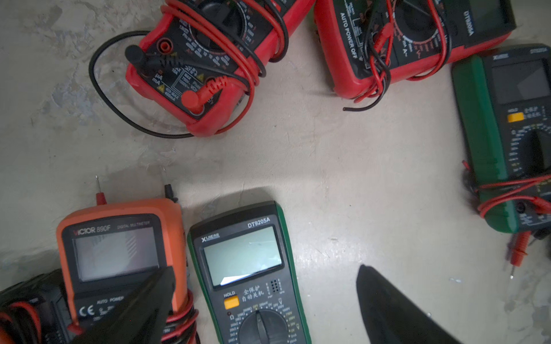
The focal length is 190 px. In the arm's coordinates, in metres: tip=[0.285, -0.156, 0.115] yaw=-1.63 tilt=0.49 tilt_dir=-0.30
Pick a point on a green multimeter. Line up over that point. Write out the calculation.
Green multimeter: pixel (240, 244)
Spot straight below the gripper: (256, 230)
Offset right in the picture: about -0.014 m
Offset up in the picture: about -0.011 m
Picture right, in the arm's axes = (cos(yaw), sin(yaw)) = (cos(-1.63), sin(-1.63)) = (-0.059, -0.998)
Picture up, in the arm's axes = (-sin(yaw), cos(yaw)) = (0.998, -0.059)
Move = offset right * picture right + offset up * picture up = -0.014 * (-0.059, -0.998) + (-0.011) * (0.998, -0.059) = (-0.010, 0.015) m
Target = tip + move = (0.285, -0.156) + (-0.010, 0.015) = (0.275, -0.141) m
Length of the move = sqrt((-0.010)^2 + 0.015^2) = 0.018 m
Lined up before the move (within 0.02 m)? 0.018 < 0.02, so yes
